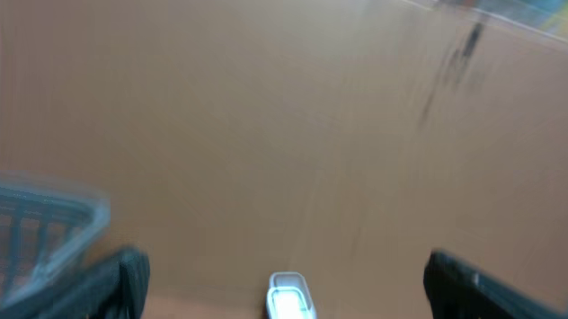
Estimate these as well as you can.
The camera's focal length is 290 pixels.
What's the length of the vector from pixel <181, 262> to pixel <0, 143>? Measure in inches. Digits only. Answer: 17.2
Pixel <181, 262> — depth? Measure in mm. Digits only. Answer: 670
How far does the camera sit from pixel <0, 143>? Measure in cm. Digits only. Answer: 57.9
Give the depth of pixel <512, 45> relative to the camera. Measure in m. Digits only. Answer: 0.602
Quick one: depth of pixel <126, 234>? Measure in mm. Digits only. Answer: 645
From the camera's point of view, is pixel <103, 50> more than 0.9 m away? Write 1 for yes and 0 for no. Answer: 0
